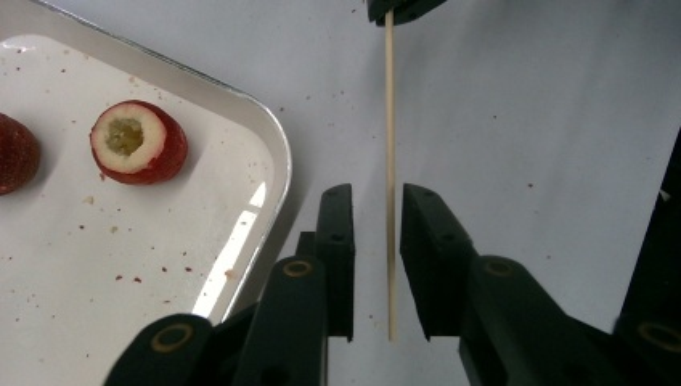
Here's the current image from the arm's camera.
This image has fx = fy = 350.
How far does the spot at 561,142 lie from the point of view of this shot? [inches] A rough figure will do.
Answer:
6 inches
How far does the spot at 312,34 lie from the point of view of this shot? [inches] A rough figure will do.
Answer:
6 inches
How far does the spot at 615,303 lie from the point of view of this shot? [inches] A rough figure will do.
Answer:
5 inches
